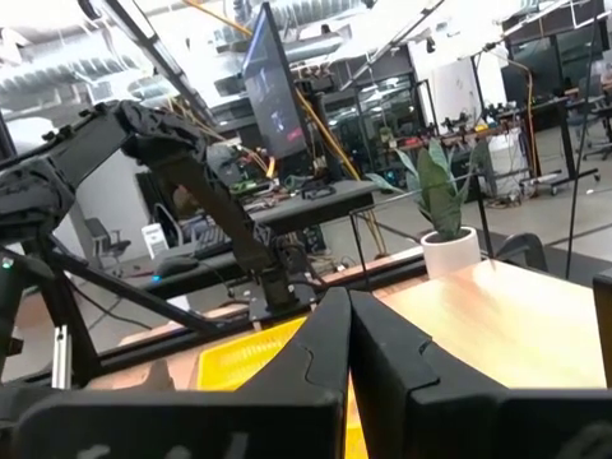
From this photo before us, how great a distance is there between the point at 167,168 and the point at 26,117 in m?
4.350

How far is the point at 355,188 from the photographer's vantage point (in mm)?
1166

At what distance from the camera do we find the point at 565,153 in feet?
12.938

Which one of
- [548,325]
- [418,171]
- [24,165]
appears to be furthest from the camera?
[418,171]

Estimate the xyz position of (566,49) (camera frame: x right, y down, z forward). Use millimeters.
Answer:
(2461, -1702, 3839)

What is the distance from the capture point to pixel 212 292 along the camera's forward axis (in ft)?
3.615

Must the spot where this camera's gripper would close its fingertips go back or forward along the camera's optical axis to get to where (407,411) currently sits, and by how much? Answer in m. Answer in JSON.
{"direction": "back", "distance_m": 0.051}

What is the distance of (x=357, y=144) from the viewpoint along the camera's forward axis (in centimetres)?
453.5

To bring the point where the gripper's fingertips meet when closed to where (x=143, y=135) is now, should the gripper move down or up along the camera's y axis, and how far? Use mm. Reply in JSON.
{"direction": "up", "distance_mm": 131}

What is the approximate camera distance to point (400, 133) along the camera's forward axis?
4.523m

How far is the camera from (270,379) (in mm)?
61

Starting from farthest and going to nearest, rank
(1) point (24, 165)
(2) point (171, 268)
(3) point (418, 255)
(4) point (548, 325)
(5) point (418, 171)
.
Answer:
(2) point (171, 268) → (3) point (418, 255) → (5) point (418, 171) → (4) point (548, 325) → (1) point (24, 165)

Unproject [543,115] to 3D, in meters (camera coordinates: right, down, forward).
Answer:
(2.332, -1.119, 4.000)

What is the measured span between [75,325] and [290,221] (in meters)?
0.559

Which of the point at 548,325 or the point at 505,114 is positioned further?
the point at 505,114

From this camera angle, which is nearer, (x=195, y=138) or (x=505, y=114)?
(x=195, y=138)

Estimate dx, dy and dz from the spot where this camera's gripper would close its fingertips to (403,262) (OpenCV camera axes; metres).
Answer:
(0.182, 0.046, 0.714)

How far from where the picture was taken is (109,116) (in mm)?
450

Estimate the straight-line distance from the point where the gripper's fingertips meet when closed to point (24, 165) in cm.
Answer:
34.4

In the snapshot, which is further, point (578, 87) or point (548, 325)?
point (578, 87)

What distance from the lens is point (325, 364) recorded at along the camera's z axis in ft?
0.216

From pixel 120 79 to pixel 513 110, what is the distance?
3785mm

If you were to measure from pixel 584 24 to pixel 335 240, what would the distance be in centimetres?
408.2

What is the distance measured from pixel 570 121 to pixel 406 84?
1660 mm

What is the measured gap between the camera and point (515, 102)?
13.274 ft

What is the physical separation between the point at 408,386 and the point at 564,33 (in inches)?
191.51

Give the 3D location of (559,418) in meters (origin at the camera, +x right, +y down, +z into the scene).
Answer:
(0.021, 0.016, 0.034)
